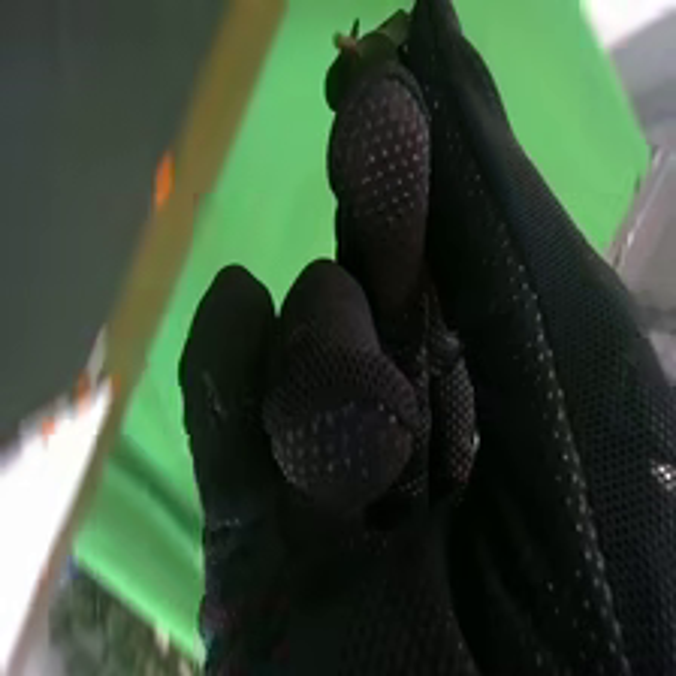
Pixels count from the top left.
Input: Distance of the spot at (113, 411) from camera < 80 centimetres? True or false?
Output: true
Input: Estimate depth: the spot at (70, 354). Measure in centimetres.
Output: 22.5 centimetres or so.
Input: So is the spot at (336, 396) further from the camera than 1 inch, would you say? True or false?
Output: true
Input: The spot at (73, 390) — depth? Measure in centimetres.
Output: Close to 24.7 centimetres.
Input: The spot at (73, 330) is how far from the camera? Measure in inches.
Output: Approximately 8.5 inches.
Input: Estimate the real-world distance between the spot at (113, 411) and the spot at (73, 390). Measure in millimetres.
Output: It comes to 97 millimetres.
